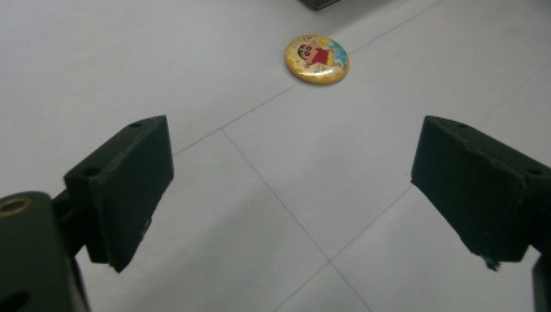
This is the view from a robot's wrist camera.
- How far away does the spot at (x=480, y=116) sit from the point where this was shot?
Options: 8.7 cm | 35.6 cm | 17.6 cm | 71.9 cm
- 17.6 cm
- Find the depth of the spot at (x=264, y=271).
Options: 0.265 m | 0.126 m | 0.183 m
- 0.126 m
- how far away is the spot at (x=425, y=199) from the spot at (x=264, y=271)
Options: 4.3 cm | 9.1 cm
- 9.1 cm
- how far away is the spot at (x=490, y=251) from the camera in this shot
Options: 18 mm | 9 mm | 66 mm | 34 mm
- 66 mm
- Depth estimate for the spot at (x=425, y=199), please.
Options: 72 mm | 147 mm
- 147 mm
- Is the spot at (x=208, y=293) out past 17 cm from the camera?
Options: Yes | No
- No
